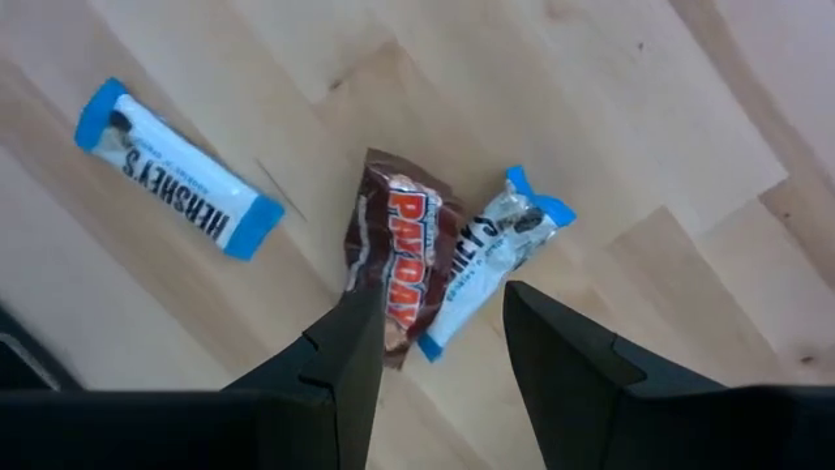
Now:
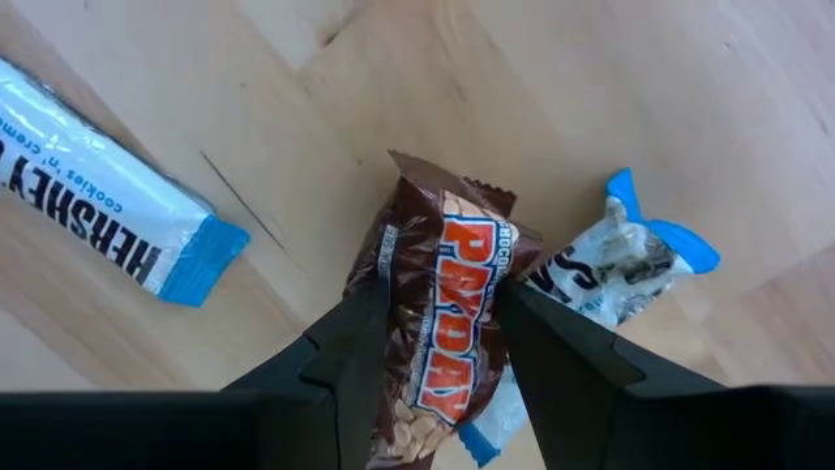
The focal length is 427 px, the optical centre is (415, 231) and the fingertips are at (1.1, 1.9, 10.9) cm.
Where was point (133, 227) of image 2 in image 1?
[213, 203]
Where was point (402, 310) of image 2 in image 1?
[373, 252]
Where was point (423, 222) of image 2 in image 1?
[377, 193]
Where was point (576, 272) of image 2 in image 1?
[484, 225]
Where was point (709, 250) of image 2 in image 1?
[569, 211]
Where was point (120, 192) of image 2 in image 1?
[206, 181]
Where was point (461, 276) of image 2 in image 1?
[403, 228]
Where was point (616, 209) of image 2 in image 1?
[508, 185]
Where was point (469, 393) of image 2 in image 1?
[416, 310]
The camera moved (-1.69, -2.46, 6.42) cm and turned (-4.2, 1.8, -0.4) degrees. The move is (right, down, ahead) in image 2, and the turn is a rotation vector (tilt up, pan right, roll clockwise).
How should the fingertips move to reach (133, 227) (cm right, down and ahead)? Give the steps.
Match in image 1: (213, 203)
Lens distortion: small
Without the rotation = (213, 203) rotated by (4.2, -1.8, 0.4) degrees = (195, 169)
Parallax in x = 195 − 133 = 62 px
Pixels from centre = 195 − 415 = -220 px
Depth = (focal length × move right − pixels from centre × move ahead) / parallax = (427 × (-1.69) − (-220) × 6.42) / 62 = (-721.63 − (-1412.4)) / 62 = 690.77 / 62 = 11.1 cm
Right of the camera = (x − centre x) × depth / focal length = (133 − 415) × 11.1 / 427 = -7.3 cm
Down from the camera = (y − centre y) × depth / focal length = (227 − 231) × 11.1 / 427 = -0.1 cm
From the fingertips = (right, down, depth) − fingertips = (-7.3, -0.1, 11.1) − (1.1, 1.9, 10.9) = (-8.4, -2.0, 0.2) cm
Would the fingertips close on that exact spot? no
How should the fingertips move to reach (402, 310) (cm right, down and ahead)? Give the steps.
Match in image 1: (373, 252)
Lens distortion: small
Without the rotation = (373, 252) rotated by (4.2, -1.8, 0.4) degrees = (359, 220)
Parallax in y = 220 − 310 = -90 px
Pixels from centre = 220 − 231 = -11 px
Depth = (focal length × move down − pixels from centre × move ahead) / parallax = (427 × (-2.46) − (-11) × 6.42) / (-90) = (-1050.42 − (-70.62)) / (-90) = -979.8 / (-90) = 10.9 cm
Right of the camera = (x − centre x) × depth / focal length = (402 − 415) × 10.9 / 427 = -0.3 cm
Down from the camera = (y − centre y) × depth / focal length = (310 − 231) × 10.9 / 427 = 2.0 cm
From the fingertips = (right, down, depth) − fingertips = (-0.3, 2.0, 10.9) − (1.1, 1.9, 10.9) = (-1.4, 0.1, 0.0) cm
Would the fingertips close on that exact spot? yes
